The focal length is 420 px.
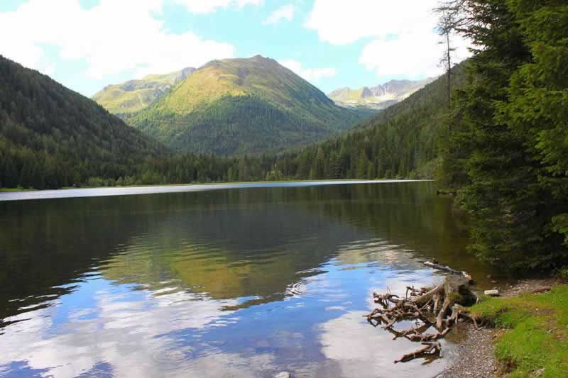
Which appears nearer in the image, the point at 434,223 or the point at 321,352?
the point at 321,352

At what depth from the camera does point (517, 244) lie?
2295 centimetres

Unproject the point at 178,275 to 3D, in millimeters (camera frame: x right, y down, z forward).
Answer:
(-7813, 6419, 31047)

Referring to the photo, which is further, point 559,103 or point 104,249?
point 104,249

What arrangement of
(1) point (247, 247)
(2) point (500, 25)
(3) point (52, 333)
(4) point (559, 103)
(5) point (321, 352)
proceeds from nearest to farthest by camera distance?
(4) point (559, 103) → (5) point (321, 352) → (3) point (52, 333) → (2) point (500, 25) → (1) point (247, 247)

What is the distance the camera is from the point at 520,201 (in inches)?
884

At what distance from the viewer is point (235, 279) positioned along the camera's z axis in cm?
2906

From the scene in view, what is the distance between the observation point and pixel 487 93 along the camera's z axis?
973 inches

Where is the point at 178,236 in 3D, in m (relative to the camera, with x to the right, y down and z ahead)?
(-12.61, 5.69, 50.09)

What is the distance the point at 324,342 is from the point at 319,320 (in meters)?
2.64

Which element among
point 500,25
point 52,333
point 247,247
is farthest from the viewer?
point 247,247

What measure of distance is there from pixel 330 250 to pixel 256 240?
399 inches

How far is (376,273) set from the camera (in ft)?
95.6

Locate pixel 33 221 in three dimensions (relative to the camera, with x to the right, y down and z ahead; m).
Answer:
(-41.07, 5.36, 68.75)

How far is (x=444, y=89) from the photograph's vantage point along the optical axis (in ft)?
212

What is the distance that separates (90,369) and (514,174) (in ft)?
72.4

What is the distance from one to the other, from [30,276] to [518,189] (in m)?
33.7

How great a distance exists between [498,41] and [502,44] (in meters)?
0.29

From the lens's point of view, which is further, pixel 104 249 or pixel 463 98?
pixel 104 249

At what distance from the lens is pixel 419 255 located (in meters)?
34.4

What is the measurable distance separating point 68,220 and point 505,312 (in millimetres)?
68628

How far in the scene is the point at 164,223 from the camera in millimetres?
63906

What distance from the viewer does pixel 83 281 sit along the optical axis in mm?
29969
